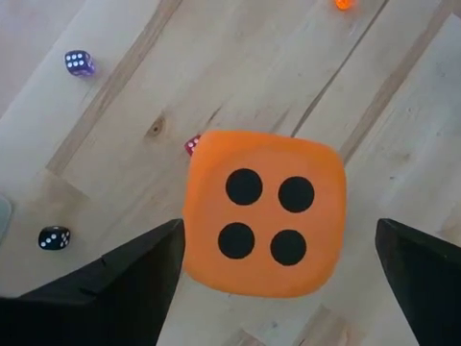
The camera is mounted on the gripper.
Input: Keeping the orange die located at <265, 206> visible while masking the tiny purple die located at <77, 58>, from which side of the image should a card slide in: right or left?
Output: left
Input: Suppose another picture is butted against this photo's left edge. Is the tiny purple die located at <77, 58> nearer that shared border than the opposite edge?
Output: yes
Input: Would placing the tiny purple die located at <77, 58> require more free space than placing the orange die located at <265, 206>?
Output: no
